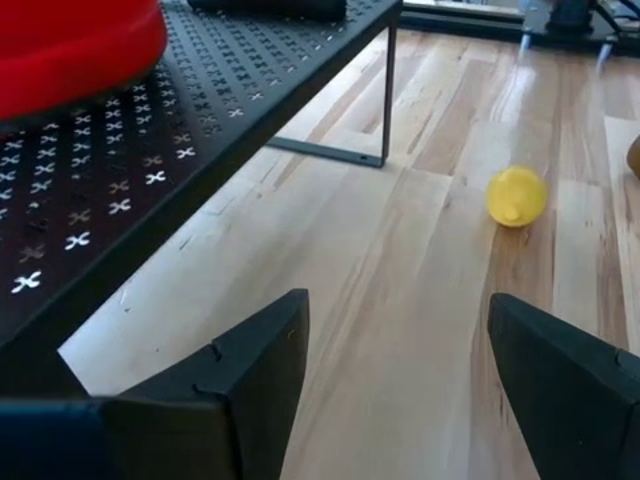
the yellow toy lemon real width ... 0.04 m.
